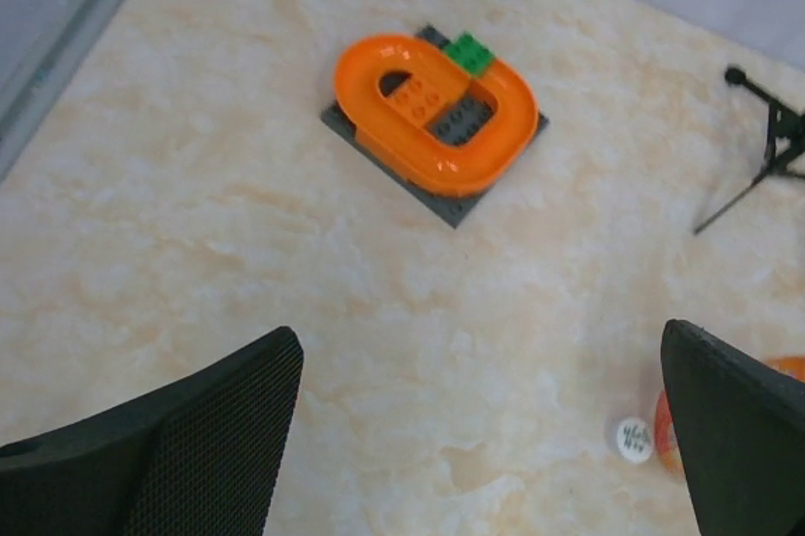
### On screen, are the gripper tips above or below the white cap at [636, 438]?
The gripper tips appear above the white cap at [636, 438] in the shot.

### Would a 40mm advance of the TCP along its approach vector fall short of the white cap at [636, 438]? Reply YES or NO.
YES

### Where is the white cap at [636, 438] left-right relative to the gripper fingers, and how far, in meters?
For the white cap at [636, 438]: 0.103m to the right.

